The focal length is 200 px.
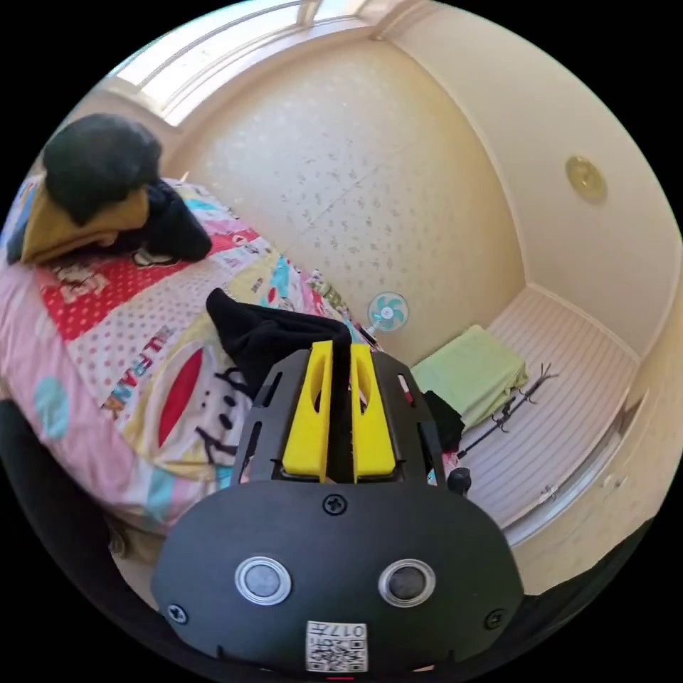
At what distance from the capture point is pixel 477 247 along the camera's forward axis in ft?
6.057

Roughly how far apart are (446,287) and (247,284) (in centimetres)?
214.9

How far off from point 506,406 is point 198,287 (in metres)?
2.678

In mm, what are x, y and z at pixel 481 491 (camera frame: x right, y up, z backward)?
(1562, -1636, -1585)

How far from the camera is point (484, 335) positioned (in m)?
2.278

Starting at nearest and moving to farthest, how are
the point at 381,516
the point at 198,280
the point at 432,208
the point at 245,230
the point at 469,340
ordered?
the point at 381,516
the point at 198,280
the point at 245,230
the point at 432,208
the point at 469,340

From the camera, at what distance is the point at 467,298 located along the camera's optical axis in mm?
2221

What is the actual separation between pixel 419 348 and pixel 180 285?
2.534m

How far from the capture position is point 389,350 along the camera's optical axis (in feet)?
7.705

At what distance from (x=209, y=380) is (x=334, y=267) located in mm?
1638

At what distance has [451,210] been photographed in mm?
1561

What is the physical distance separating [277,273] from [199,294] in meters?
0.758

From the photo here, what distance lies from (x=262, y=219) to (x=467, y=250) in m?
2.105

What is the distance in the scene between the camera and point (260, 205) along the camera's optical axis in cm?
127.0

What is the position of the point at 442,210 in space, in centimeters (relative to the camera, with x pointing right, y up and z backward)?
(96.6, 135.1, -155.3)

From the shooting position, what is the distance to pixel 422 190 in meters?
1.419

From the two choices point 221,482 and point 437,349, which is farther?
point 437,349

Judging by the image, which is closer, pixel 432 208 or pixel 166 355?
pixel 166 355

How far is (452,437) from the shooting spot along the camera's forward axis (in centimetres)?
78.3

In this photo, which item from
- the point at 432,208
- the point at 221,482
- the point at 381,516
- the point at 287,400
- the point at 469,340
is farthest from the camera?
the point at 469,340

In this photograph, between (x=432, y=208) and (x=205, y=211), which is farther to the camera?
(x=432, y=208)

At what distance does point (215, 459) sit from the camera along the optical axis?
0.600ft

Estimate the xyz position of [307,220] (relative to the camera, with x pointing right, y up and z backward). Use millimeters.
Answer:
(-296, 1036, -1430)
